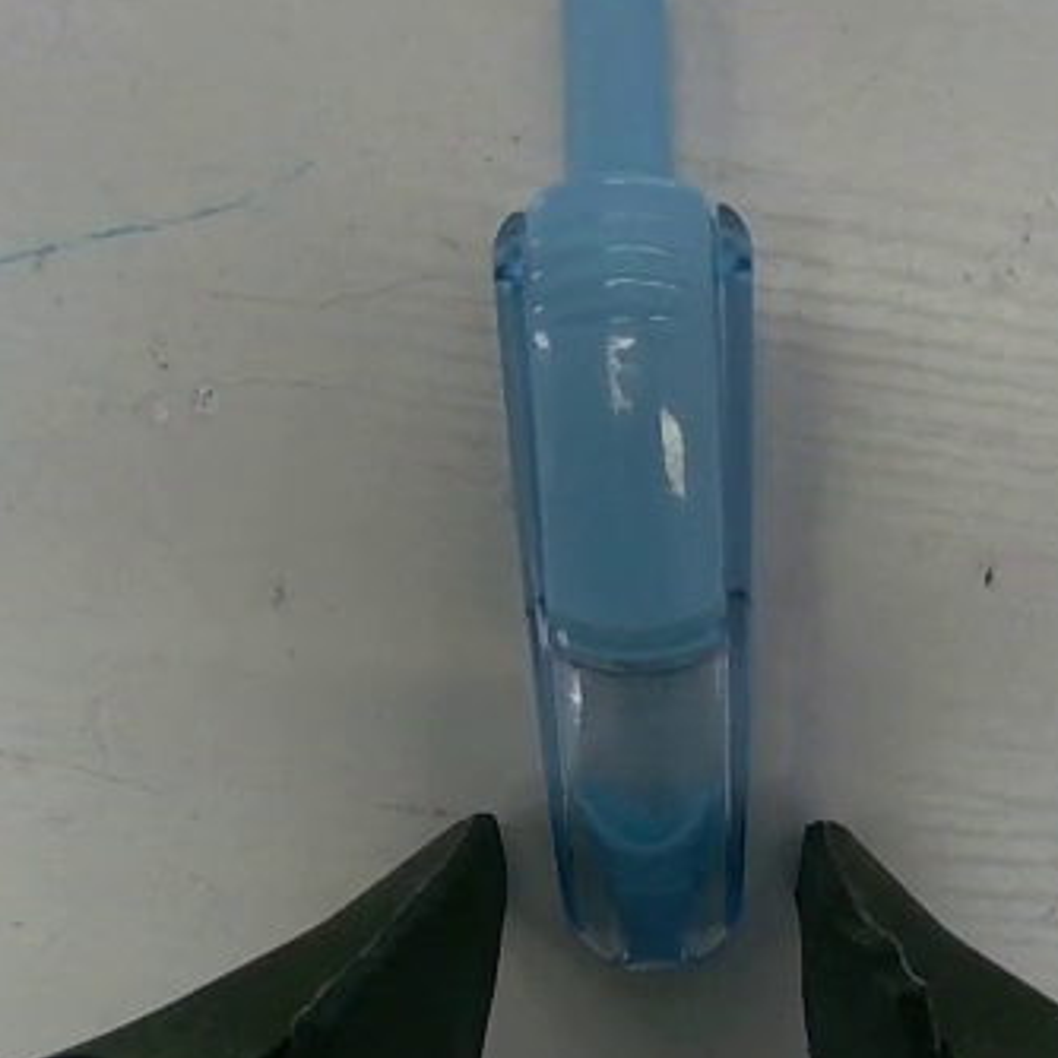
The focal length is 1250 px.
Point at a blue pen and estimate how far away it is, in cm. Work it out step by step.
Location: (625, 280)
Opposite edges: (511, 449), (749, 449)
Apparent span = 749 - 511 = 238 px
Real span ≈ 2.5 cm
Distance = focal length × real span / apparent span = 1250 × 2.5 / 238 = 13.1 cm
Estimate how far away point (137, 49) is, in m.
0.132
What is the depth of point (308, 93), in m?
0.133
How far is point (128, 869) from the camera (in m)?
0.152
